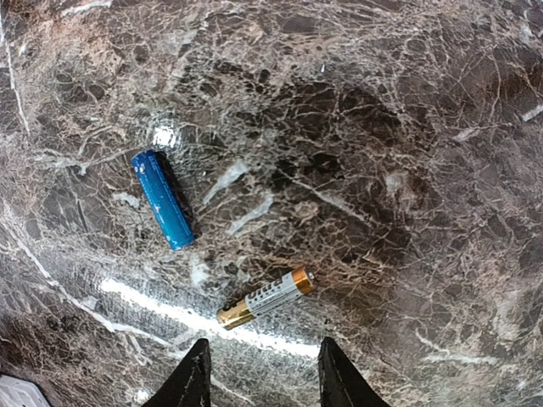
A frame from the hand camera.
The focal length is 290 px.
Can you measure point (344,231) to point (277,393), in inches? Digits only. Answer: 3.5
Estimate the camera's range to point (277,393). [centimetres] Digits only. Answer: 12.4
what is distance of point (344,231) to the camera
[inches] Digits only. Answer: 4.3
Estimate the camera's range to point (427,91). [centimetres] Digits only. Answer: 9.5
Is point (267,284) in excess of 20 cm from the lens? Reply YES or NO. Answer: NO
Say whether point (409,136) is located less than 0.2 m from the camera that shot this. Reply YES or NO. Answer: YES
